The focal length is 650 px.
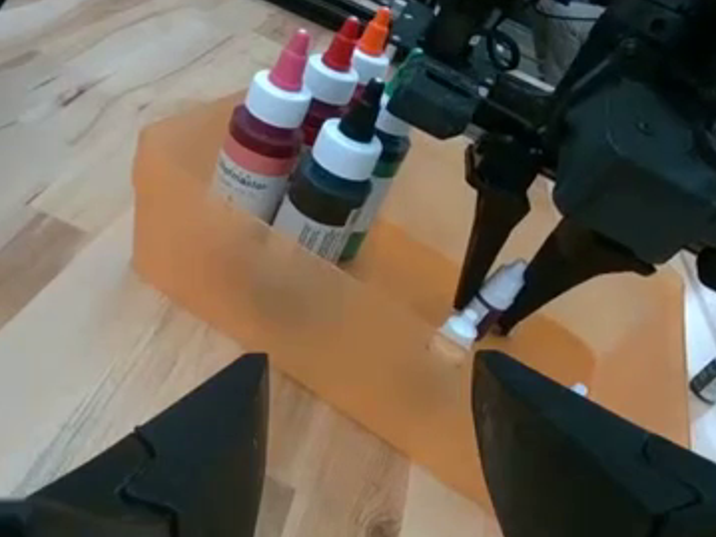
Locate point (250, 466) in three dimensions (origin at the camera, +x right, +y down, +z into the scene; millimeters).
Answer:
(-15, 27, 87)

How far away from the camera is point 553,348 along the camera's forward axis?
41.1 cm

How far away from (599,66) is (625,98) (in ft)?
0.08

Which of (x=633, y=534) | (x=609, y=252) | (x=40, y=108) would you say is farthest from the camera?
(x=40, y=108)

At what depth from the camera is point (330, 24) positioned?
749 mm

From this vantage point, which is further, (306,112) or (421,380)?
(306,112)

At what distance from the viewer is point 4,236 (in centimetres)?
29.8

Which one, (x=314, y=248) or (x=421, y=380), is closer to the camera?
(x=421, y=380)

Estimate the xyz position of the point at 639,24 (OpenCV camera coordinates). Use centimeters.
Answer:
(10.6, -9.2, 25.1)

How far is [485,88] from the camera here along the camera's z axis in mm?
290

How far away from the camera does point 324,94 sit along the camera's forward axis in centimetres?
32.5

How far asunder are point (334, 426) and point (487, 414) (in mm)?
206

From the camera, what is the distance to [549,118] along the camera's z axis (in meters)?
0.28

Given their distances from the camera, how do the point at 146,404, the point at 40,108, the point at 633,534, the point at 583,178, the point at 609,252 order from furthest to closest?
the point at 40,108
the point at 609,252
the point at 146,404
the point at 583,178
the point at 633,534

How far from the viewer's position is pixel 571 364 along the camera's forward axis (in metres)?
0.41

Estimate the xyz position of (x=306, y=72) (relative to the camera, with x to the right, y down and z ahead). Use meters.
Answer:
(-0.027, -0.099, 0.325)

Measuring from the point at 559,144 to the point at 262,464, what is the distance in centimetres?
21.6

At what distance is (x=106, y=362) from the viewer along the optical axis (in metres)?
0.27

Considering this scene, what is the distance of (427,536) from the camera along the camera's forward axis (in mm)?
269

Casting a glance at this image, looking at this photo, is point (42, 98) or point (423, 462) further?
point (42, 98)

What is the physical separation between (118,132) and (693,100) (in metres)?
0.32

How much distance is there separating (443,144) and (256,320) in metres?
0.19

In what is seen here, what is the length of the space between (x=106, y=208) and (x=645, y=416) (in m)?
0.29
